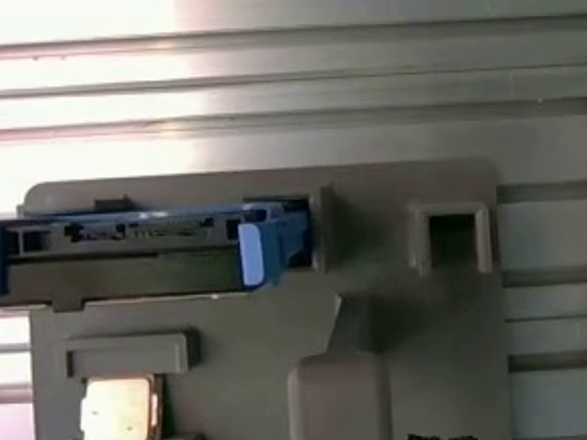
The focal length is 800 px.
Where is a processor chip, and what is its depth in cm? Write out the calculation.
Pixel: (120, 406)
Edges: (81, 415), (158, 415)
Size in the image = 158 − 81 = 77 px
Physical size ≈ 3.4 cm
Depth = focal length × physical size ÷ size in the image = 800 × 3.4 ÷ 77 = 35.3 cm
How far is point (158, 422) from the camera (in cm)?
35.5
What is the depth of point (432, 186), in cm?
37.0
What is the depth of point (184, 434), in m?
0.361
